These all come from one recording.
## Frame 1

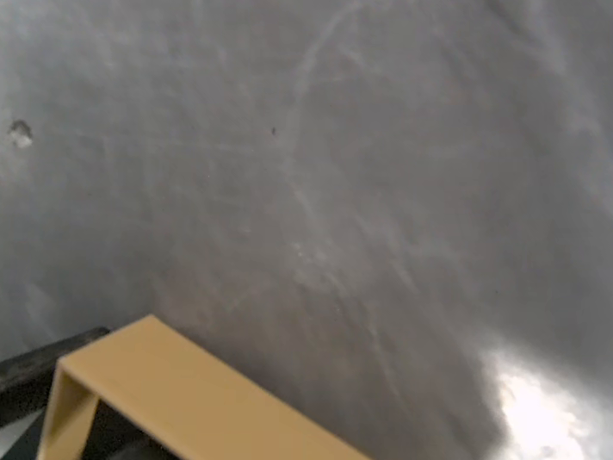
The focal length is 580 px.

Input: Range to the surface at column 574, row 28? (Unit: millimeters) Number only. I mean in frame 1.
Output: 85
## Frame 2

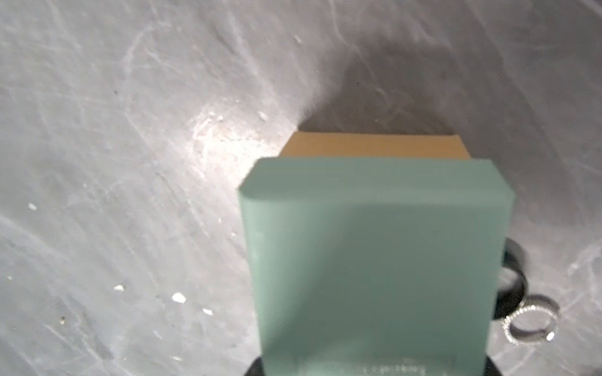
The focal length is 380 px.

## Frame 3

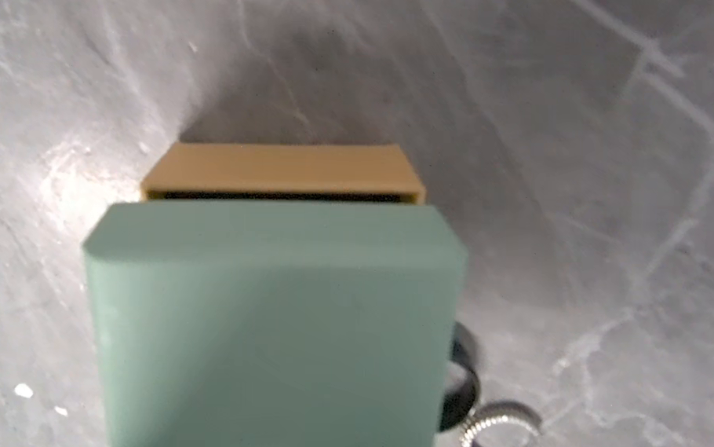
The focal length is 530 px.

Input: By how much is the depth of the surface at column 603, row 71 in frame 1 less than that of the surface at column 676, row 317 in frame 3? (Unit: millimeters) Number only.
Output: 52
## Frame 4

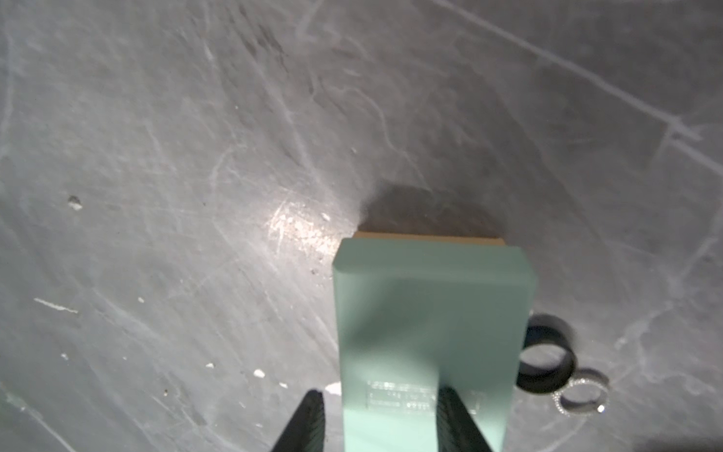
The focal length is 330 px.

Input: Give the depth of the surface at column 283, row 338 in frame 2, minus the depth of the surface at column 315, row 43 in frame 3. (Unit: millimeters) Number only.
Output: -21
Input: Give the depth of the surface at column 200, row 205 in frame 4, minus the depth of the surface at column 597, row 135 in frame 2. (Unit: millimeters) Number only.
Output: 20
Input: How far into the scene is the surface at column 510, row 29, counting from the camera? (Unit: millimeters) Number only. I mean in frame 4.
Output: 82
